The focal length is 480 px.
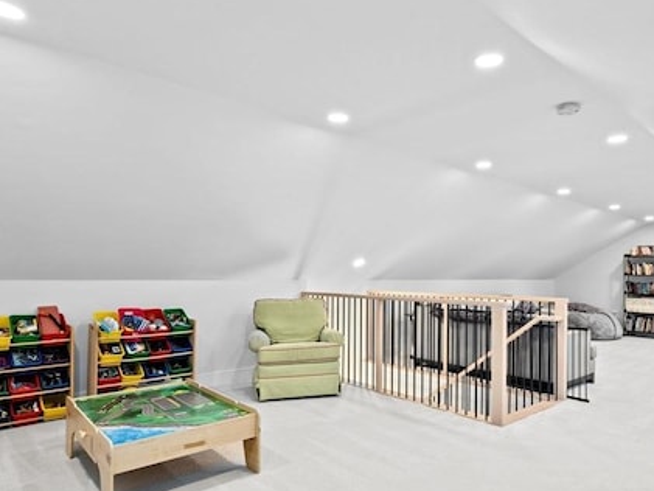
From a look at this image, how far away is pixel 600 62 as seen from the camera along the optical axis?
2478mm

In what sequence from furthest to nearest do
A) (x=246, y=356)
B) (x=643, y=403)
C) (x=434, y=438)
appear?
(x=246, y=356) > (x=643, y=403) > (x=434, y=438)

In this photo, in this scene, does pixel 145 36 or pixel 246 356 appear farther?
pixel 246 356

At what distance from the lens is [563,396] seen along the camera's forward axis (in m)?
4.59

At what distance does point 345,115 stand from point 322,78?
75 centimetres

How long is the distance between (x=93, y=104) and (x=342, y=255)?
11.8 feet

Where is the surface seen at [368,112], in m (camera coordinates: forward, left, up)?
(3.84, -0.35, 1.05)

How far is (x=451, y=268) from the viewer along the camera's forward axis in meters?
8.21

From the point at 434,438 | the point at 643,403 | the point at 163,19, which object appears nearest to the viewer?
the point at 163,19

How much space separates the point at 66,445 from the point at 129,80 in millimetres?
2580

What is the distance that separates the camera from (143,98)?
3.45 meters

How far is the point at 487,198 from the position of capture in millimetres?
6392

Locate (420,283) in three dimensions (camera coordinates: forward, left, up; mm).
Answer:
(8149, -1643, -670)

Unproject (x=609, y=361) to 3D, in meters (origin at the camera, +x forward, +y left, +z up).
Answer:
(6.63, -4.21, -1.72)

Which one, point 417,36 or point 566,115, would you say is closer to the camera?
point 417,36

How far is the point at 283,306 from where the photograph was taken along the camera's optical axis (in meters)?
5.44

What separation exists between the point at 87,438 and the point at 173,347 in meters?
2.11

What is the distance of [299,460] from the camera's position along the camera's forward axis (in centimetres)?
324

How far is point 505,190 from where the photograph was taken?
251 inches

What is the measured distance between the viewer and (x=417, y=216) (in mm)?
6240

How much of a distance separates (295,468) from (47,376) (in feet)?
8.72

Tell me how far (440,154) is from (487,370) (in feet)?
8.20
